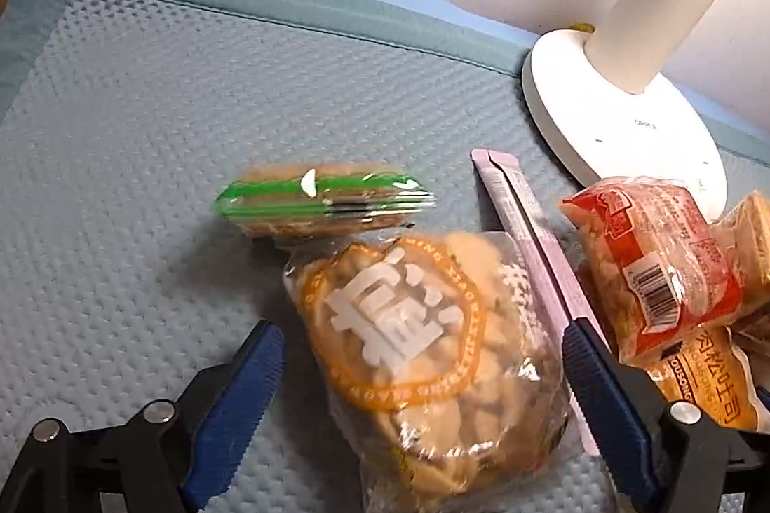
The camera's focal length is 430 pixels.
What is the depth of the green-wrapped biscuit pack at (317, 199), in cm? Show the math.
Physical size ≈ 5.7 cm
Endpoints: (215, 205), (431, 193)
Size in pixels = √((431 − 215)² + (205 − 193)²) = 216 px
Depth = focal length × physical size ÷ size in pixels = 430 × 5.7 ÷ 216 = 11.3 cm
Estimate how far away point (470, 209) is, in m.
0.178
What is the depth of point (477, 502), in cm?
9.4
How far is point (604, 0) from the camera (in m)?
0.279
